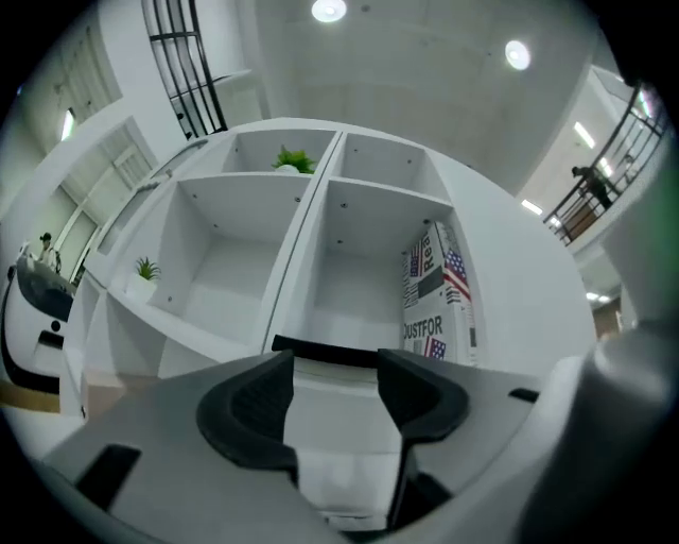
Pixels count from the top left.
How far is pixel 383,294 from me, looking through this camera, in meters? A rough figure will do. ~0.43 m
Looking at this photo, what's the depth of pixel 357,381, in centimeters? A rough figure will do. ~14 cm
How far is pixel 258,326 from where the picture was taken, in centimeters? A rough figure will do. ~16 cm
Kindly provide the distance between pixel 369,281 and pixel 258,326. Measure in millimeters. ~338 mm
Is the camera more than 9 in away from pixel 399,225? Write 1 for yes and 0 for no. 1
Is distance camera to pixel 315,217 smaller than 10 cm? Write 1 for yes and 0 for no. 0
